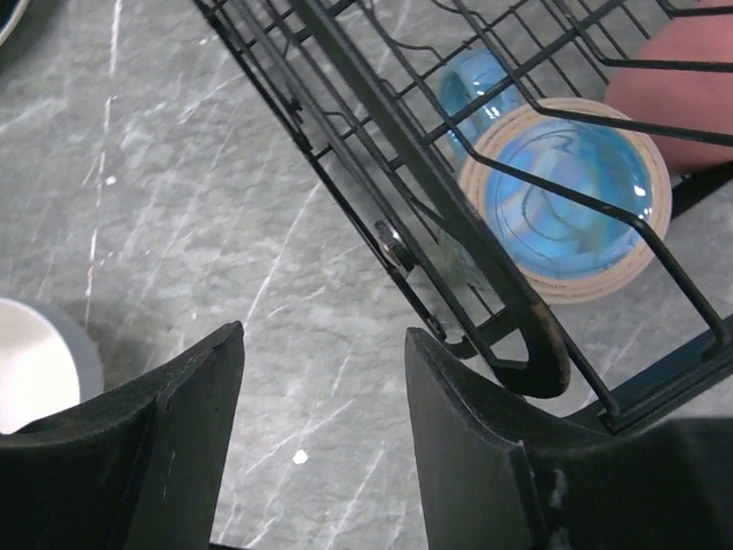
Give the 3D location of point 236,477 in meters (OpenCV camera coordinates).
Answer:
(-0.094, 0.145, 0.352)

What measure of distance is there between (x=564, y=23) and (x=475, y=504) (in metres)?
0.350

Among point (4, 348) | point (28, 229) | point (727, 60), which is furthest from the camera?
point (28, 229)

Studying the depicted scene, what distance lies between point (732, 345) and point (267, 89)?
0.304m

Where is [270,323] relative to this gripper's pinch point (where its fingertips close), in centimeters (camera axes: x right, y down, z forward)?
(-5.5, 1.6, 20.1)

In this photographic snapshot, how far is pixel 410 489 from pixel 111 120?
34.2 centimetres

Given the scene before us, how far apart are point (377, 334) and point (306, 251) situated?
0.249 ft

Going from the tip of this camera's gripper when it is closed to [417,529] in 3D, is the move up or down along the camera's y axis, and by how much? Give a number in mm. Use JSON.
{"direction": "down", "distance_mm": 158}

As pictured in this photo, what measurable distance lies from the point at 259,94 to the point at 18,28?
0.656 feet

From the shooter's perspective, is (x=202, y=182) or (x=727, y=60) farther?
(x=202, y=182)

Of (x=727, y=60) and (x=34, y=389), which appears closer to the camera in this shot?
(x=727, y=60)

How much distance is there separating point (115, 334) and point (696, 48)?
1.297ft

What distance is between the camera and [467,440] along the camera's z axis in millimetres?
72

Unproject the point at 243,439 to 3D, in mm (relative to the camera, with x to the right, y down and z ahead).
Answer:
(-89, 118, 352)

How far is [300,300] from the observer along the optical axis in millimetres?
348

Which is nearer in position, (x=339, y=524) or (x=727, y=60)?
(x=727, y=60)

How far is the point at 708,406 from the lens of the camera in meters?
0.332

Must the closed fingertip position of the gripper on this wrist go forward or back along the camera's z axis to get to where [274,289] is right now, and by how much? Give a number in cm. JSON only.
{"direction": "forward", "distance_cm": 20.1}

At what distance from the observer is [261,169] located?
350 mm

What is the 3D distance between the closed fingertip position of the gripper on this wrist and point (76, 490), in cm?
9.6

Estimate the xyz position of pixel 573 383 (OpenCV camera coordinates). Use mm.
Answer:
(137, 72, 337)

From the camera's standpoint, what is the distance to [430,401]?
10.3 cm

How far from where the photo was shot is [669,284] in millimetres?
332

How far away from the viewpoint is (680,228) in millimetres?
332

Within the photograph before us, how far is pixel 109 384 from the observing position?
0.358 metres

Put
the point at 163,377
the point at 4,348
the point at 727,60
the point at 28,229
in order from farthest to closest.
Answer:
the point at 28,229, the point at 4,348, the point at 727,60, the point at 163,377

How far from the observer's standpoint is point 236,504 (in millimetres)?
352
